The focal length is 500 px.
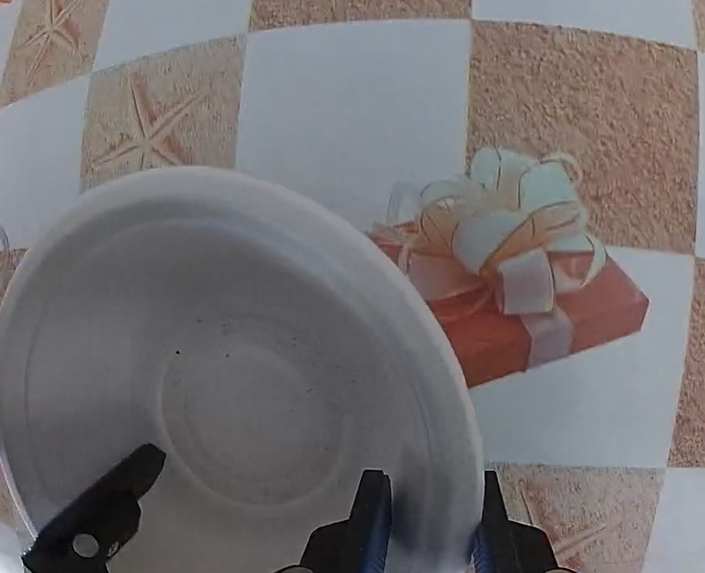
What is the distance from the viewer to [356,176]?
6.06 inches

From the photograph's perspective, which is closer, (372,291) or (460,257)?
(372,291)

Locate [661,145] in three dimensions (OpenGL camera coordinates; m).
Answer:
(0.097, 0.049, -0.135)

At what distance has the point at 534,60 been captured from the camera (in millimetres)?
142

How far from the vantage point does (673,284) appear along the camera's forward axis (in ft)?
0.444

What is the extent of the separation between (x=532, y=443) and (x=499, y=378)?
24mm

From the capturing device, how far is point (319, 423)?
148 millimetres

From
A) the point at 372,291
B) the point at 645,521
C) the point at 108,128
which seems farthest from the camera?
the point at 108,128

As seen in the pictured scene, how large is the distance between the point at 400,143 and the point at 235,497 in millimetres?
128

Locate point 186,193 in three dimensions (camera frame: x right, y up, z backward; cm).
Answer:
(-3.5, 2.0, -10.0)

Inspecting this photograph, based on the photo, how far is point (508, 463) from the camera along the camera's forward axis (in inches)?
5.71

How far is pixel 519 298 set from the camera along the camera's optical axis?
0.474 ft

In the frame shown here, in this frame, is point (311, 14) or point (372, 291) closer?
point (372, 291)

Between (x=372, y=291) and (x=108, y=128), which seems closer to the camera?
(x=372, y=291)

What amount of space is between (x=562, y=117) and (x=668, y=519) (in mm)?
142

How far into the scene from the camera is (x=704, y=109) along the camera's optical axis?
13.0 centimetres

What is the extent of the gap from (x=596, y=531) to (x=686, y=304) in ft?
0.273

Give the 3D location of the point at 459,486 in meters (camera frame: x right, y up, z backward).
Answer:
(0.022, -0.042, -0.097)

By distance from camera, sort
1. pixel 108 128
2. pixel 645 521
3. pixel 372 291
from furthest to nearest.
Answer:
1. pixel 108 128
2. pixel 645 521
3. pixel 372 291

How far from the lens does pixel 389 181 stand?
5.98 inches

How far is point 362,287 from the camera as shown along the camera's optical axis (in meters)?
0.099

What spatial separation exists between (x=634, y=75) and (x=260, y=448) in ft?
0.567

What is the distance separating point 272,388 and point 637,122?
14.2 centimetres
